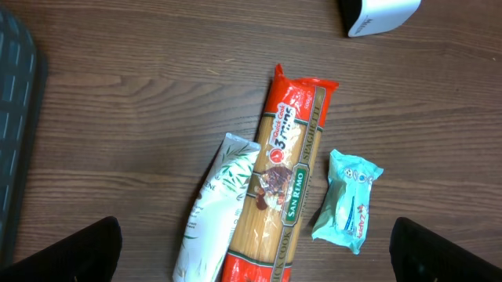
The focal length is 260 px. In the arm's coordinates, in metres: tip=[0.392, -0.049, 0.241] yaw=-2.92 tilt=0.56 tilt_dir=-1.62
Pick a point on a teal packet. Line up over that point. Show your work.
Teal packet: pixel (340, 227)
Spot straight below the gripper: (222, 184)
Error right in the image ≈ 0.146 m
Error up in the image ≈ -0.053 m
Image right, in the arm's axes = (cos(yaw), sin(yaw)) = (cos(-2.92), sin(-2.92)) = (-0.976, -0.220)
Image up, in the arm's axes = (-sin(yaw), cos(yaw)) = (0.220, -0.976)
Move = error right × image right + error up × image up = 0.146 × (-0.976, -0.220) + (-0.053) × (0.220, -0.976) = (-0.154, 0.020) m
New position = tip + move = (0.392, -0.049) + (-0.154, 0.020) = (0.238, -0.029) m
Length of the move = √((-0.154)² + 0.020²) = 0.155 m
Lined up already (within 0.02 m)? 0.155 ≥ 0.02, so no
